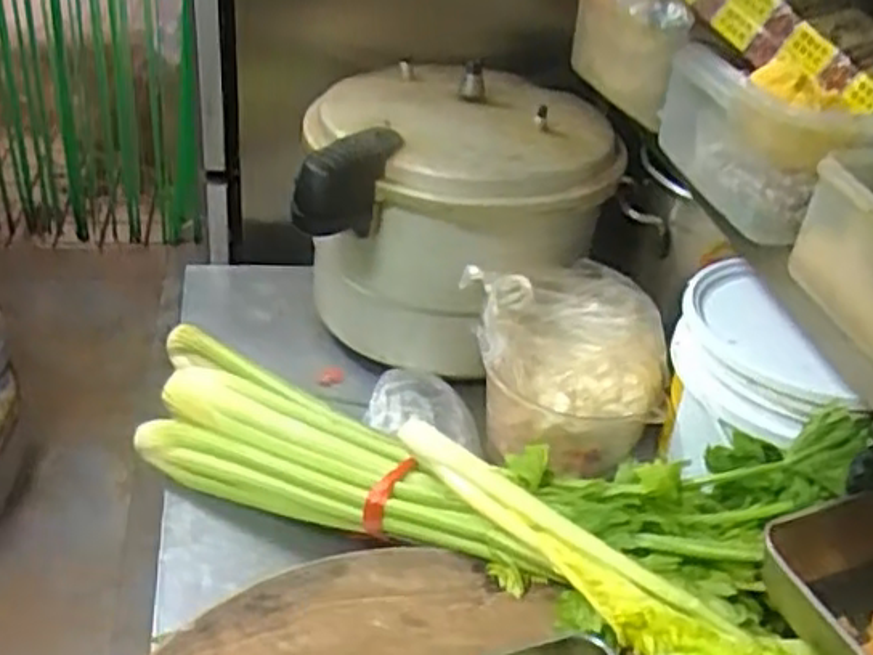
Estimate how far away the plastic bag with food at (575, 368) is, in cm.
90.3
